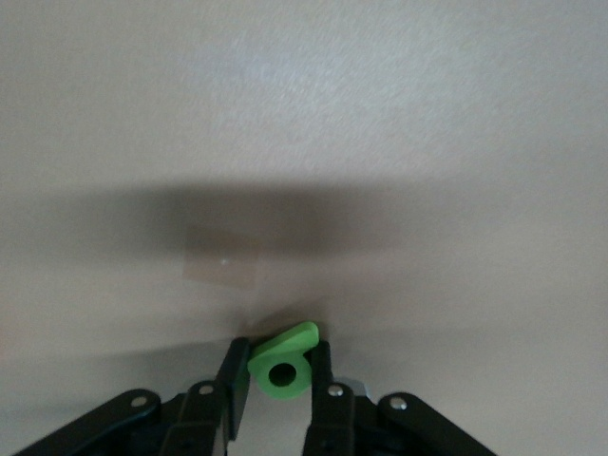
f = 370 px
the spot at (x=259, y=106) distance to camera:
13.8 centimeters
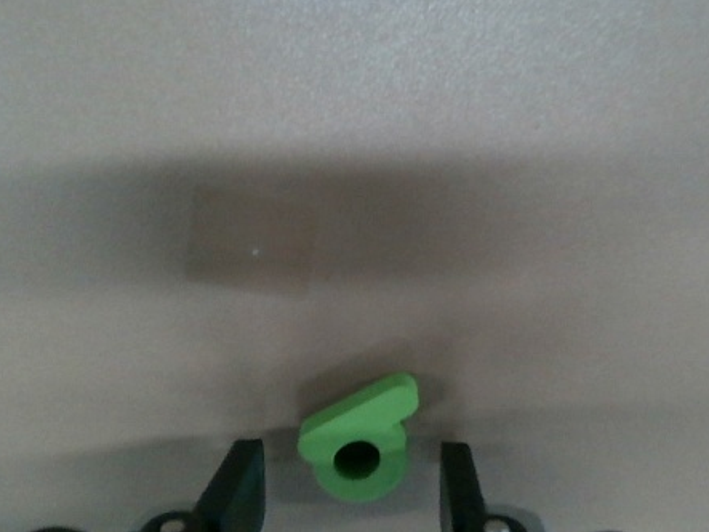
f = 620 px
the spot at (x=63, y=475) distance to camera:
16.9 centimeters
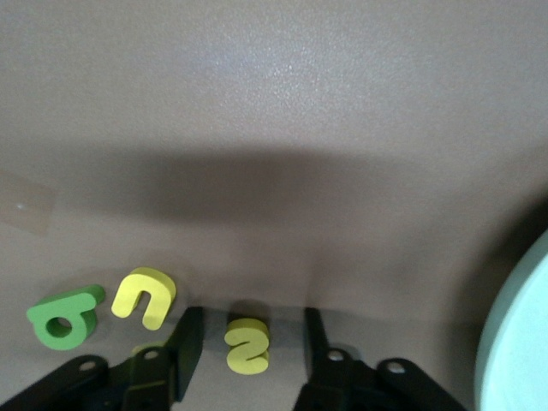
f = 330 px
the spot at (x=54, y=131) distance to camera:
13.6 centimeters
